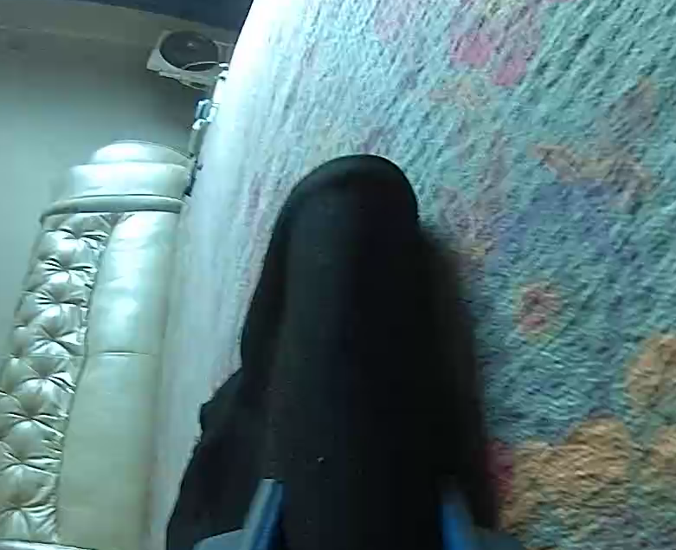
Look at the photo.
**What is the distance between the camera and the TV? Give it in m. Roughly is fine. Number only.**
no TV in this image

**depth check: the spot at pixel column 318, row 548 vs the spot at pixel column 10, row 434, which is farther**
spot at pixel column 10, row 434

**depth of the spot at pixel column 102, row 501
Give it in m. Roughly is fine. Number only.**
1.26

